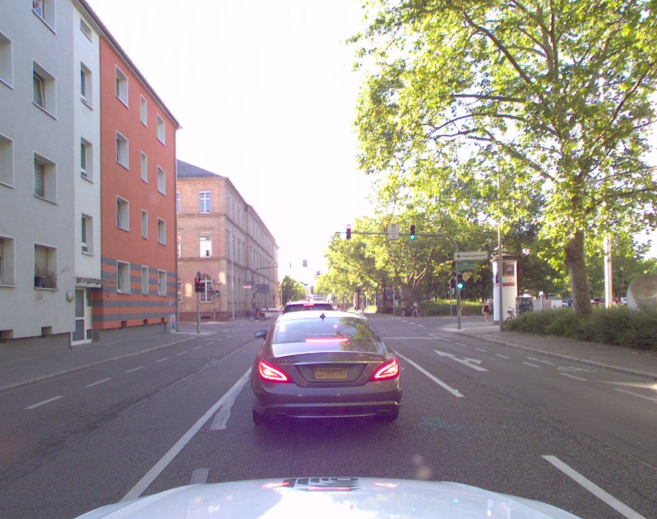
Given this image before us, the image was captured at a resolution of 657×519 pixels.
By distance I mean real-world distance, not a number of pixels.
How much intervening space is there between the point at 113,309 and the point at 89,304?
986 mm

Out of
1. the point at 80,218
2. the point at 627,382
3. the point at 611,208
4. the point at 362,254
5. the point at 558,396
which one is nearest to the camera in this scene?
the point at 558,396

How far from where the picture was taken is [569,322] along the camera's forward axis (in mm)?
16824

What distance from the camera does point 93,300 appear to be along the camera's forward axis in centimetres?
1794

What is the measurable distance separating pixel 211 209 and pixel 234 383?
1493 inches

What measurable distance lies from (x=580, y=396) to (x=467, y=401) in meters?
1.98

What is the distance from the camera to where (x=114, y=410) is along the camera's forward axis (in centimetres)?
692

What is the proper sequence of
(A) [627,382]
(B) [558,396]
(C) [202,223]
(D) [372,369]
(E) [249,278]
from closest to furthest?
(D) [372,369]
(B) [558,396]
(A) [627,382]
(C) [202,223]
(E) [249,278]

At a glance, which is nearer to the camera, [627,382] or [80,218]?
[627,382]

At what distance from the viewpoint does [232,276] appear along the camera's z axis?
4792cm

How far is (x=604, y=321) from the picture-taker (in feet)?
47.6

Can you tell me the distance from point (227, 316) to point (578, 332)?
33353 mm

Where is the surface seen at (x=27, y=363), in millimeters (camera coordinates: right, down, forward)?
(-8100, 2775, 12057)

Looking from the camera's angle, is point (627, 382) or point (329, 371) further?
point (627, 382)

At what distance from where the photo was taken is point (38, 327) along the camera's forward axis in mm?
13685

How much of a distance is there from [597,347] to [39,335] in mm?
16912

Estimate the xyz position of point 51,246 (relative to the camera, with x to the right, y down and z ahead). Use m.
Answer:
(-8.84, -0.37, 14.66)

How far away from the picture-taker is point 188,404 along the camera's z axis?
7.13 m

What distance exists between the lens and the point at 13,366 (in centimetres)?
1158

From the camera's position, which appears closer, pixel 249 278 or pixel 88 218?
pixel 88 218

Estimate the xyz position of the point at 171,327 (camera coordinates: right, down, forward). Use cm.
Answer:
(-886, 381, 2560)

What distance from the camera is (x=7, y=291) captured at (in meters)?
12.4

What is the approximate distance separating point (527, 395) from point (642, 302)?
8755 millimetres
